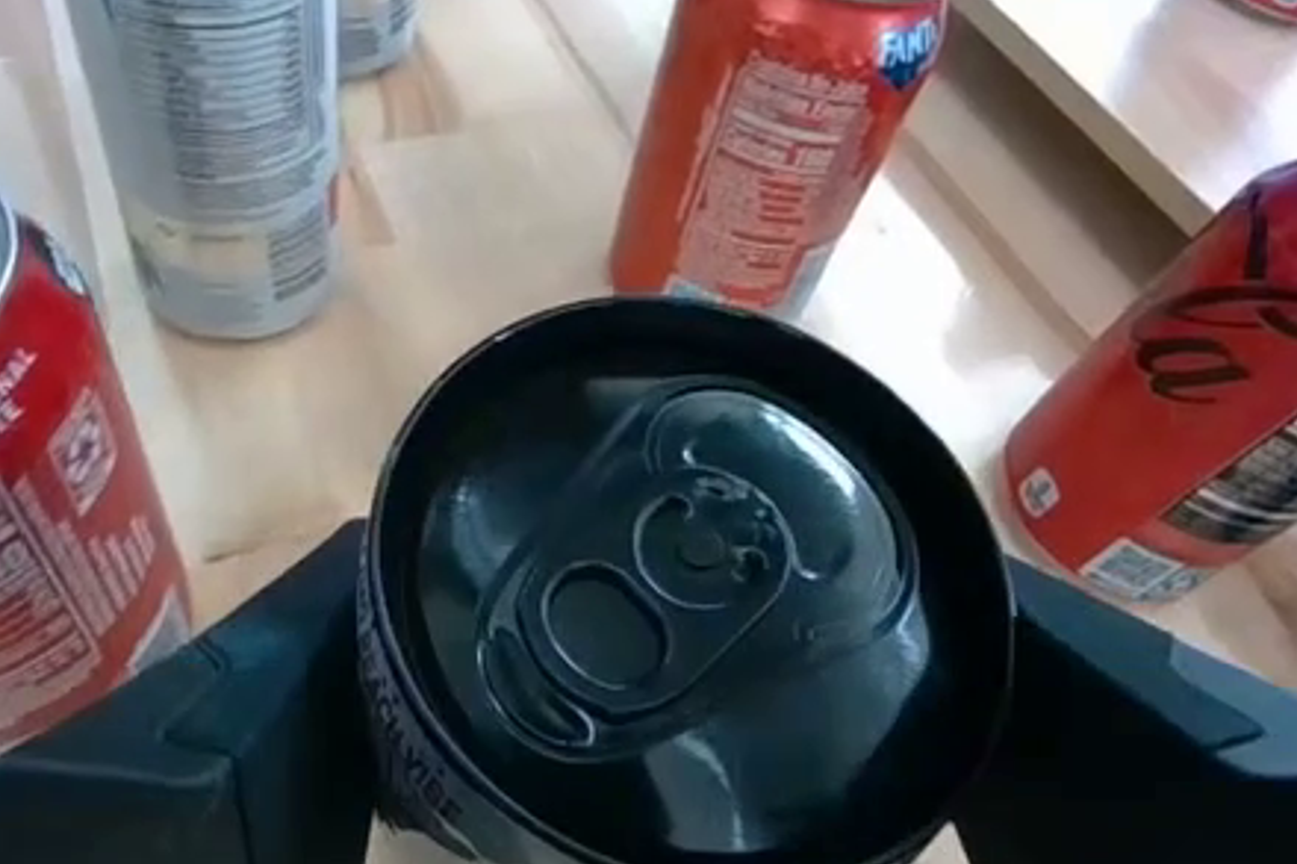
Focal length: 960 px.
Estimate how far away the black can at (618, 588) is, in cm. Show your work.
Real size ≈ 5.2 cm
Endpoints: (386, 462), (969, 779)
Size in pixels = √((969 - 386)² + (779 - 462)²) = 664 px
Depth = focal length × real size / size in pixels = 960 × 5.2 / 664 = 7.5 cm
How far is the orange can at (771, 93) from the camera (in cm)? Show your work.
Real size ≈ 6.1 cm
Endpoints: (660, 64), (900, 128)
Size in pixels = √((900 - 660)² + (128 - 64)²) = 248 px
Depth = focal length × real size / size in pixels = 960 × 6.1 / 248 = 23.6 cm
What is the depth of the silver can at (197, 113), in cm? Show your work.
Real size ≈ 5.3 cm
Endpoints: (95, 113), (337, 113)
Size in pixels = 337 - 95 = 242 px
Depth = focal length × real size / size in pixels = 960 × 5.3 / 242 = 21.0 cm
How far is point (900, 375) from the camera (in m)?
0.31
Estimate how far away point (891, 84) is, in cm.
22.1
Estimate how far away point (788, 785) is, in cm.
7.0
